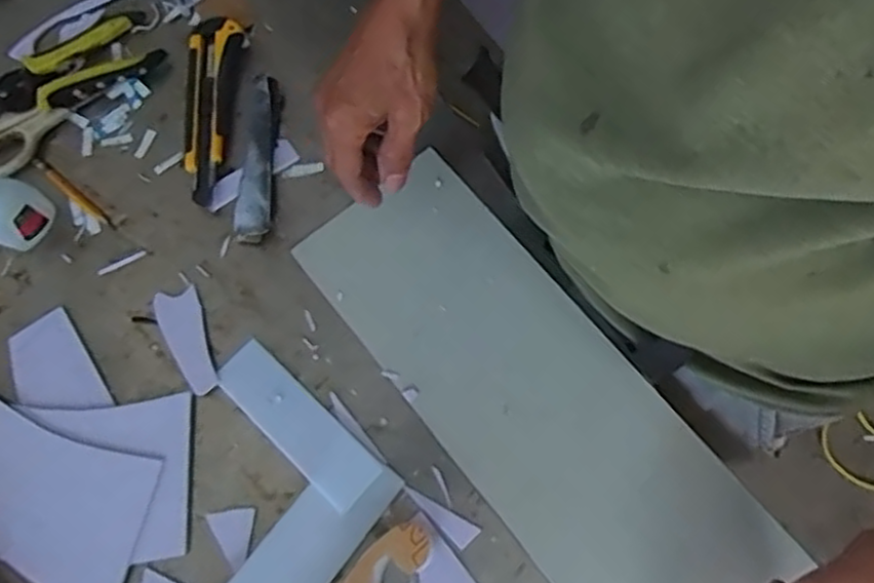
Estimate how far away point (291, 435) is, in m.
0.50
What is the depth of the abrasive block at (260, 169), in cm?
57.1
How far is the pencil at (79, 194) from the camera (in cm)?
56.4
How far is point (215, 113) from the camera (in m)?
0.58
